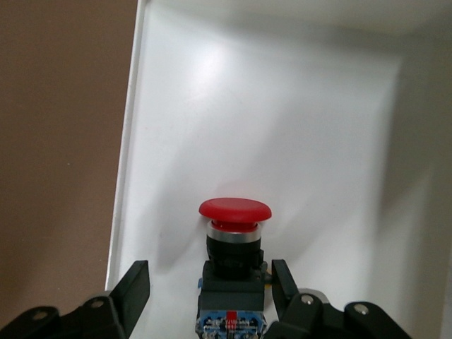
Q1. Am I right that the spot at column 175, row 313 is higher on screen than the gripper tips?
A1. no

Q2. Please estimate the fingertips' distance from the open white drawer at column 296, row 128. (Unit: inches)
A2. 3.9 in

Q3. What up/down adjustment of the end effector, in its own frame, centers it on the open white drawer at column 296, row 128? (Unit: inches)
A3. up 3.3 in

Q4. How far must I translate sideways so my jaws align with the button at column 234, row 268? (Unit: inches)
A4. right 0.5 in

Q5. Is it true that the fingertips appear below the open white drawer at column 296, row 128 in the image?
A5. yes

